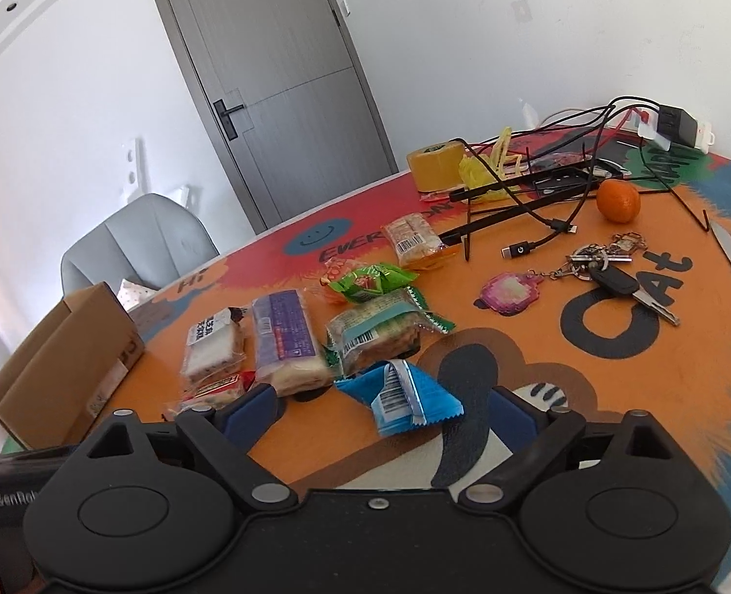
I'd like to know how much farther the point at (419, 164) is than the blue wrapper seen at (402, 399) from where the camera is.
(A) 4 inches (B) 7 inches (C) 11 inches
(C)
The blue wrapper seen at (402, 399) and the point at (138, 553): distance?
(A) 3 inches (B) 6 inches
(B)
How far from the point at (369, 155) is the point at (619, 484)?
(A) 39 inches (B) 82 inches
(B)
